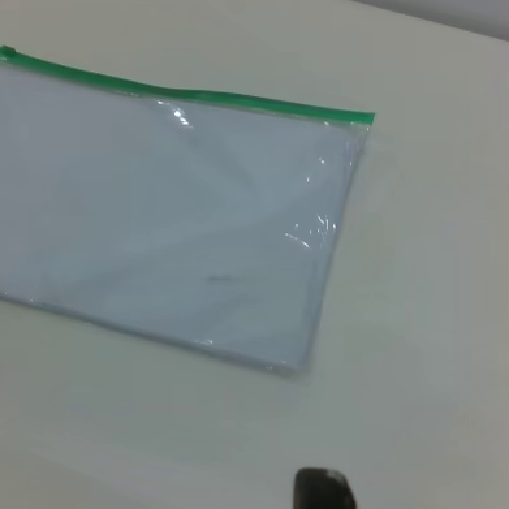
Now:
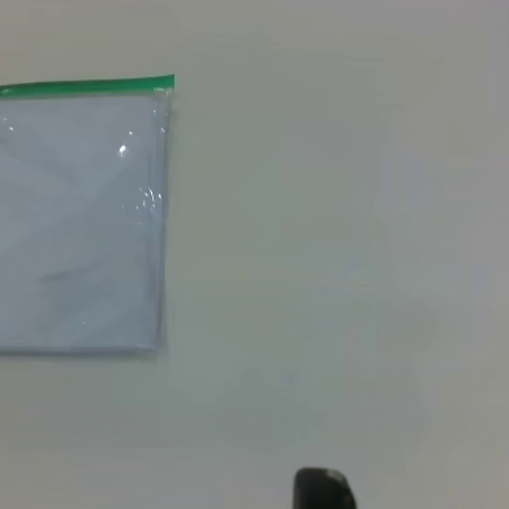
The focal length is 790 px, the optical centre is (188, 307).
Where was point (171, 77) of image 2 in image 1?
[371, 114]
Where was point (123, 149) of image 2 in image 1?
[309, 176]
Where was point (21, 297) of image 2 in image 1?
[182, 291]
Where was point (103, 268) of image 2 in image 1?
[264, 282]
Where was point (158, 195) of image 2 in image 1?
[332, 225]
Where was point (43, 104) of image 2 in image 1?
[241, 116]
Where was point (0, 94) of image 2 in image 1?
[203, 98]
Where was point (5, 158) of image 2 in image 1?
[195, 158]
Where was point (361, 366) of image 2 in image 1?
[505, 443]
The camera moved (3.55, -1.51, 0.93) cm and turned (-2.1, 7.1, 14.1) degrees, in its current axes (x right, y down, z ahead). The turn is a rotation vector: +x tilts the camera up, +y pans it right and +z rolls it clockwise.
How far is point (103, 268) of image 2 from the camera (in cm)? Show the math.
Match in image 1: (264, 282)
Lens distortion: small
With the camera's turn undone = (264, 282) rotated by (2.1, -7.1, -14.1) degrees = (155, 248)
Shift in x = 155 - 103 = 52 px
Pixels from centre = 155 - 188 = -33 px
Depth = (focal length · move right - pixels from centre · move ahead) / shift = (790 · 3.55 - (-33) · 0.93) / 52 = (2804.5 - (-30.69)) / 52 = 2835.19 / 52 = 54.5 cm
